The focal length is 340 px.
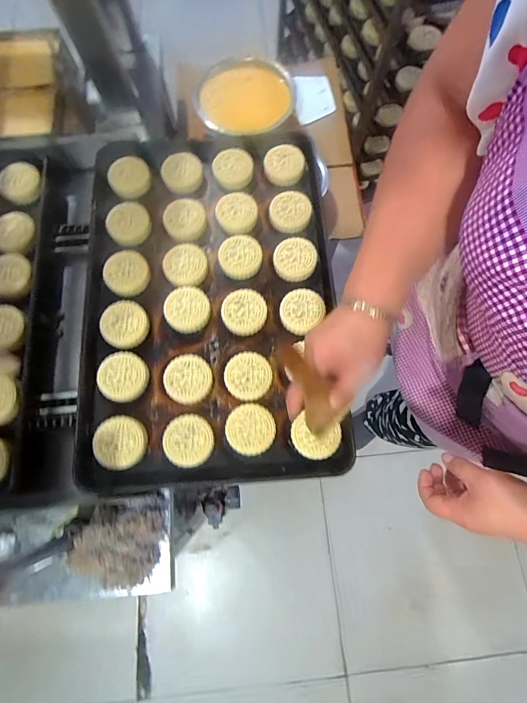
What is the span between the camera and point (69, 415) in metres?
0.536

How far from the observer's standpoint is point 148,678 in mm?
990

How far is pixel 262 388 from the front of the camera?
516 mm

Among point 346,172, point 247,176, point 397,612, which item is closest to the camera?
point 247,176

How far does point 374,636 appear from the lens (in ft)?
3.416

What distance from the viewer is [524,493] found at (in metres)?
0.344

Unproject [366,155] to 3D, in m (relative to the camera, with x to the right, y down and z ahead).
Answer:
(0.316, -0.602, 1.060)

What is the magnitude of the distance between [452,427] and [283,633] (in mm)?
916

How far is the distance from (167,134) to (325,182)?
397 millimetres

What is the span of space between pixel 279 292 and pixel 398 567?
3.418ft

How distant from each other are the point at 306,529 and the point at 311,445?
0.800m

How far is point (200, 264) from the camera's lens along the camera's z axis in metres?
0.561

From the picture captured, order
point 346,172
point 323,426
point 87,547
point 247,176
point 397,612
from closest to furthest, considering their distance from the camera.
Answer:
1. point 323,426
2. point 87,547
3. point 247,176
4. point 346,172
5. point 397,612

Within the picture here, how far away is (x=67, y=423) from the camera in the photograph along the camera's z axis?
525mm

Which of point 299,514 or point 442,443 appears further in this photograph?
point 299,514

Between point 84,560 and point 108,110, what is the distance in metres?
0.815

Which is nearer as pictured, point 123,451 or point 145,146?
point 123,451

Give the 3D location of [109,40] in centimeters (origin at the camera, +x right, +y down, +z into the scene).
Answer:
(-32.2, -64.9, 72.1)

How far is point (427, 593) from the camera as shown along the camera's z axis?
108.9 cm

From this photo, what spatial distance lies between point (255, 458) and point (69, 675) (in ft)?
3.315

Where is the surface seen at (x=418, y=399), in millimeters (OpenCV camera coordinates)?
(274, 85, 610)

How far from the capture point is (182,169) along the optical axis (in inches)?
24.26

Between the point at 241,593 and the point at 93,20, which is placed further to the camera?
the point at 241,593
